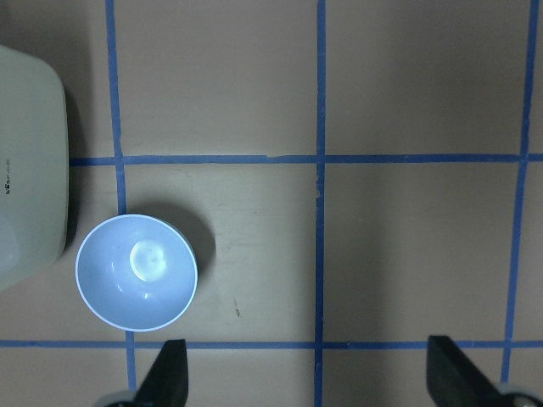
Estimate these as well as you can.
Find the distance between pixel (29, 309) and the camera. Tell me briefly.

Looks like 49.9 cm.

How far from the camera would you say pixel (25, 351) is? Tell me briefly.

About 50.7 cm.

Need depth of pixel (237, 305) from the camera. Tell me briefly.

About 49.7 cm from the camera.

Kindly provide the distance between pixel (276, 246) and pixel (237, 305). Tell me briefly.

9.1 cm or so.

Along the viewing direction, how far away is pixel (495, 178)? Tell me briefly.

I'd say 47.1 cm.

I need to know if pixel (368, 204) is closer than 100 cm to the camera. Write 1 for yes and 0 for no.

1

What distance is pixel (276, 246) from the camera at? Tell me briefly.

I'd estimate 48.5 cm.

